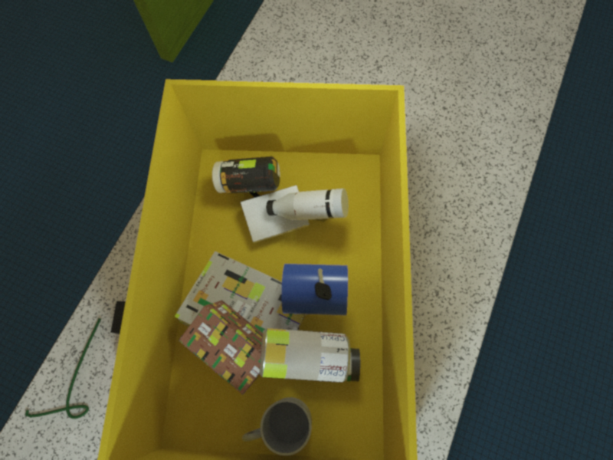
### Camera-to-spot at <455, 270> range?
[a] 173.6 cm
[b] 40.8 cm
[c] 84.1 cm
[c] 84.1 cm

### I'm trying to figure out if the key near <322, 287> or the box near <266, 222> is closer to the camera. Which?
[a] the key
[b] the box
[a] the key

### Could you estimate how much farther the spot at <263, 75> is from the camera than the bottle near <310, 205>?
[a] 40.0 cm
[b] 22.6 cm
[b] 22.6 cm

### What's the depth to the spot at <557, 232>?
[a] 73.7 cm
[b] 152.0 cm
[c] 313.6 cm
[d] 35.7 cm
[b] 152.0 cm

### Estimate the distance from the camera to the spot at <167, 315>.
[a] 357.3 cm
[b] 164.2 cm
[c] 75.4 cm
[d] 34.6 cm
[c] 75.4 cm

### In this picture, how far from the camera is the spot at <252, 225>?
[a] 129.1 cm
[b] 83.6 cm
[b] 83.6 cm

### Nearer to camera: the spot at <559, 67>, or the spot at <197, 254>?
[a] the spot at <559, 67>
[b] the spot at <197, 254>
[b] the spot at <197, 254>

### Distance of the bottle near <310, 205> relative to the box near <266, 222>?
[a] 5.6 cm
[b] 11.1 cm
[c] 22.0 cm
[d] 2.9 cm
[b] 11.1 cm

